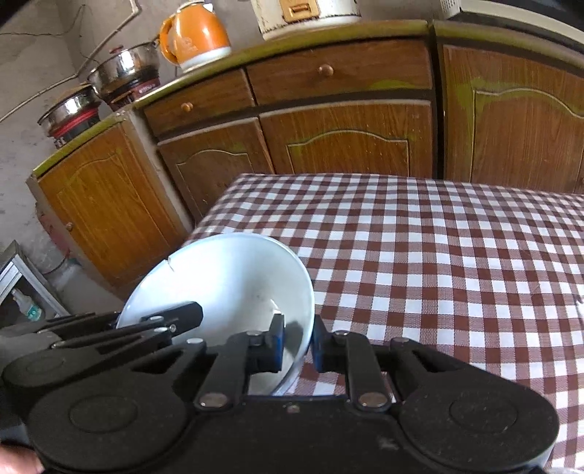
What distance is there between the surface at x=168, y=68 and the surface at x=304, y=286? Answer in a sentence.
Answer: The segment joining the surface at x=168, y=68 and the surface at x=304, y=286 has a length of 107.9 cm.
Depth of the surface at x=180, y=49 from the viewer? Answer in a sentence.
Answer: The distance between the lens and the surface at x=180, y=49 is 55.7 cm.
What's the distance to the surface at x=384, y=34 from the camera position? Answer in a sentence.
Answer: In this image, the depth of the surface at x=384, y=34 is roughly 32.7 cm.
How far are the surface at x=108, y=111 and the surface at x=414, y=265 from each other? Answer in a sentence.
Answer: Going straight from the surface at x=108, y=111 to the surface at x=414, y=265 covers 127.3 cm.
